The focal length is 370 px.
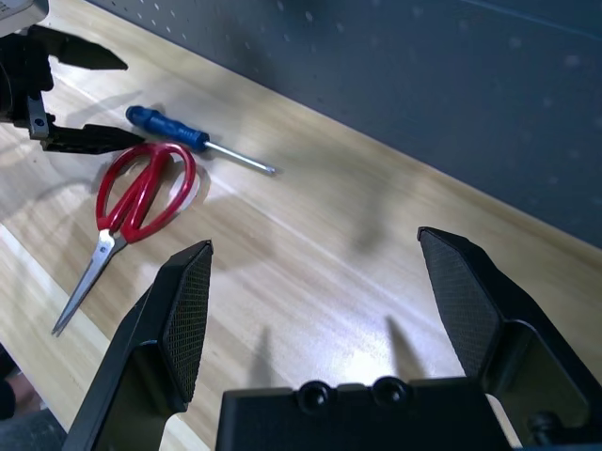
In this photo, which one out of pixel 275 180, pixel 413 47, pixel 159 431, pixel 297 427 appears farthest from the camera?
pixel 275 180

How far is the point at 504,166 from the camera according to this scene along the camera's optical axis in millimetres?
205

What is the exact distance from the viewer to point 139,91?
327 mm

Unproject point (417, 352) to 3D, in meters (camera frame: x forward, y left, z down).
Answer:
(0.191, -0.063, 0.067)

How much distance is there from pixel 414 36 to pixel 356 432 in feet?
0.58

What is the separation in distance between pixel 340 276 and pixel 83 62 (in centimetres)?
25.6

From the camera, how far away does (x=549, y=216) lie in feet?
0.70

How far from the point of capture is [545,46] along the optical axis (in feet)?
0.47

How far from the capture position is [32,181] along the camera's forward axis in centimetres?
28.9

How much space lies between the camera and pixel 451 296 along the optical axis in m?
0.10

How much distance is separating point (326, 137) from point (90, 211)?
179mm

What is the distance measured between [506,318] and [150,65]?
0.36m

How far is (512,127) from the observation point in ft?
0.59

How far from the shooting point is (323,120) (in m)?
0.28

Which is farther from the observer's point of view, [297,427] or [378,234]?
[378,234]

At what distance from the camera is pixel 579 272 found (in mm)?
202

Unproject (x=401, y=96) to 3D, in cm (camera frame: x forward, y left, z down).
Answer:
(21.5, -6.1, -7.4)

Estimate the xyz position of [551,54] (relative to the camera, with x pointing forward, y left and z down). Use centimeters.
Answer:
(14.4, -10.0, -6.6)

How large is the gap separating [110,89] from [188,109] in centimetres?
8.8

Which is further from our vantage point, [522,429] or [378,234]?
[378,234]

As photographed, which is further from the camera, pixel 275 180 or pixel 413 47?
pixel 275 180

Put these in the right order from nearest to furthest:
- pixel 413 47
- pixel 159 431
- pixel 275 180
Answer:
pixel 159 431 < pixel 413 47 < pixel 275 180

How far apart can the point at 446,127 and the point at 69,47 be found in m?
0.27
